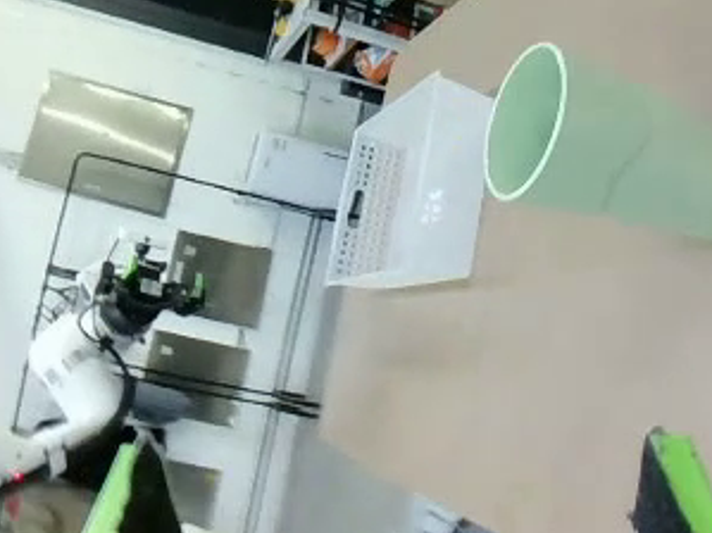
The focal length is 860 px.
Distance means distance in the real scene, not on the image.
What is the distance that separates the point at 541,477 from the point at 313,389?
12.369 feet

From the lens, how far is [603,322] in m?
0.61

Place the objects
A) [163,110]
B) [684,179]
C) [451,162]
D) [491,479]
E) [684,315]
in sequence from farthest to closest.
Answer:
[163,110]
[451,162]
[491,479]
[684,315]
[684,179]

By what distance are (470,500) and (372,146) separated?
500 millimetres

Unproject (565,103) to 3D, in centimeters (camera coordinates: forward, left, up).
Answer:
(39.9, -10.0, 7.7)

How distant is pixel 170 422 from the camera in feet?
13.83

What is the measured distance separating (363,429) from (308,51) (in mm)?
2959

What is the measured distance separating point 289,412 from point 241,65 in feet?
6.04

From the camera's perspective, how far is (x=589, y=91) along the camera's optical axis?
0.41m

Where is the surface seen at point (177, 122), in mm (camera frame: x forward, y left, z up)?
(4387, 931, 736)

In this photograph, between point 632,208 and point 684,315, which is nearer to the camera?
point 632,208

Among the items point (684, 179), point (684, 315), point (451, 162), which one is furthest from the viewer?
point (451, 162)

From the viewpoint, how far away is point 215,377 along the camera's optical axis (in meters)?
4.32

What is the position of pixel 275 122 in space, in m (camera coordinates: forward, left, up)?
(4.534, 0.433, 0.759)

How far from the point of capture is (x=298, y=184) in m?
4.36

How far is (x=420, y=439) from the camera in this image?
34.71 inches

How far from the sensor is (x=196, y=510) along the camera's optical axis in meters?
4.22

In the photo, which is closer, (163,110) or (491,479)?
(491,479)

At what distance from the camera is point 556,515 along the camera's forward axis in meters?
0.61

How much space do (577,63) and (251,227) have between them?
408.6 centimetres

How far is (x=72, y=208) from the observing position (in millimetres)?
4200

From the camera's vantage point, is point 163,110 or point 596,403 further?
point 163,110

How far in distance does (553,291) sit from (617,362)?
11.5 cm
